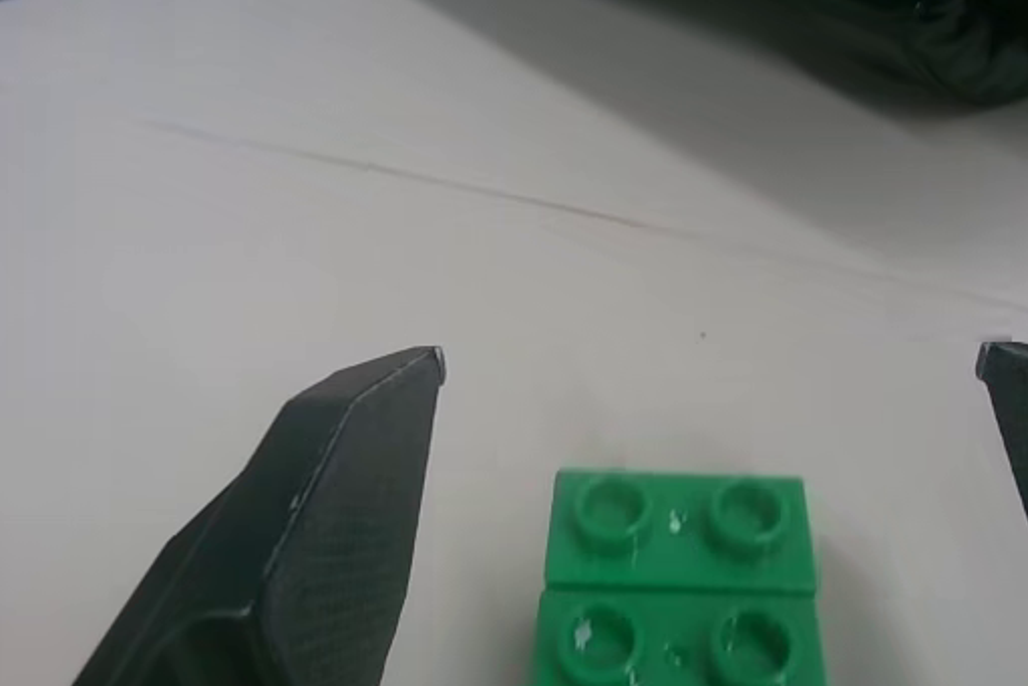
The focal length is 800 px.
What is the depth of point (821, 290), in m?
0.183
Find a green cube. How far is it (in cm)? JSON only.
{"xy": [680, 622], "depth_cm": 9.6}
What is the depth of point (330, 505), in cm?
6.6
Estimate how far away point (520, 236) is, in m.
0.200
